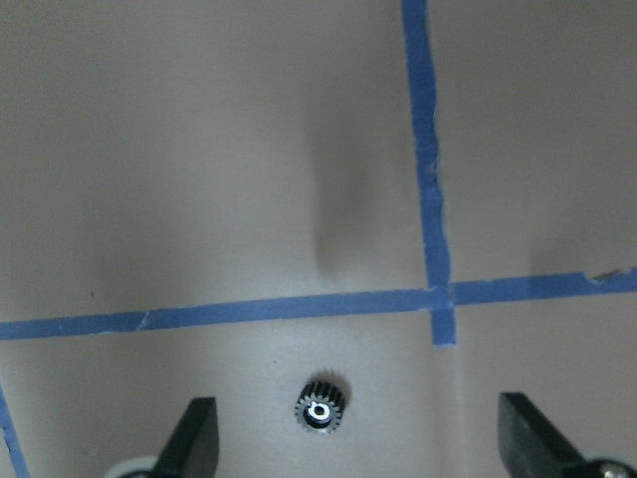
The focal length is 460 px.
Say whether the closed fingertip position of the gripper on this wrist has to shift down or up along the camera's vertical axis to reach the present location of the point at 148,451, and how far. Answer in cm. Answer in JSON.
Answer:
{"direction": "down", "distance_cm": 5.3}

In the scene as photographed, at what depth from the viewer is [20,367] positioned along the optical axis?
9.63 inches

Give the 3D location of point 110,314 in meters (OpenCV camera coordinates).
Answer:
(-0.105, 0.038, 0.225)

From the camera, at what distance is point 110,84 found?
0.649 feet

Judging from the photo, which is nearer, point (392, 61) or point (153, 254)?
point (392, 61)

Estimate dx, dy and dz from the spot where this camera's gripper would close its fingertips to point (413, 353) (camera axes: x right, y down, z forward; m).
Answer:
(0.028, -0.009, 0.041)

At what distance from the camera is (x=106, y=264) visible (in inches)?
8.63

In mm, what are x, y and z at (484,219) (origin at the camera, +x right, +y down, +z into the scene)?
(63, -6, 181)

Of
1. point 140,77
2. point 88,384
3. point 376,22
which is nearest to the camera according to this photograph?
point 376,22

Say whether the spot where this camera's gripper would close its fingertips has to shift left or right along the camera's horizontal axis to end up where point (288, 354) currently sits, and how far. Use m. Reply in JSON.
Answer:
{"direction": "left", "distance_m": 0.028}

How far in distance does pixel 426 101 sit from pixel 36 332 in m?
0.22

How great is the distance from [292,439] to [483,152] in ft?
0.52

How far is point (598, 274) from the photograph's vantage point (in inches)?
7.02

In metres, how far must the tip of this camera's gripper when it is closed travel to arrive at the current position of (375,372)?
0.05

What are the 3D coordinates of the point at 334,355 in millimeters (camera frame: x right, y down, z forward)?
(5, 54, 208)

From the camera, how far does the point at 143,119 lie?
0.20 meters

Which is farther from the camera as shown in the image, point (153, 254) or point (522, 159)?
point (153, 254)

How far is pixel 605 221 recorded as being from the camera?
6.83 inches

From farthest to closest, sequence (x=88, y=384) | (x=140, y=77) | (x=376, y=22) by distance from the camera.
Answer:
(x=88, y=384)
(x=140, y=77)
(x=376, y=22)

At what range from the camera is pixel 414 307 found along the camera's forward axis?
0.20 meters

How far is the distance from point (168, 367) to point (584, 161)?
0.669 feet

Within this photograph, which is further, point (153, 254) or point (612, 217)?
point (153, 254)

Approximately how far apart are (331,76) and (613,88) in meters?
0.10

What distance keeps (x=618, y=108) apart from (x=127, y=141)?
19.6 cm

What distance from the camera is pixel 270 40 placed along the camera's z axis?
18.1 centimetres

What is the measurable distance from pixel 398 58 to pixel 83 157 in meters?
0.14

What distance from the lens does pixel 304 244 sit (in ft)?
0.65
